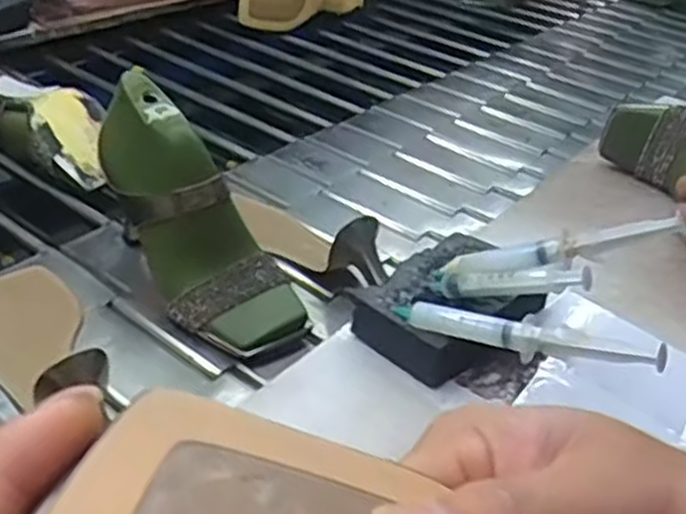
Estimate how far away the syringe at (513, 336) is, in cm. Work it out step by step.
Edges: (393, 312), (667, 360)
True size ≈ 16.4 cm
Size in the image = √((667 − 393)² + (360 − 312)²) = 278 px
Focal length ≈ 790 px
Distance = focal length × true size / size in the image = 790 × 16.4 / 278 = 46.6 cm
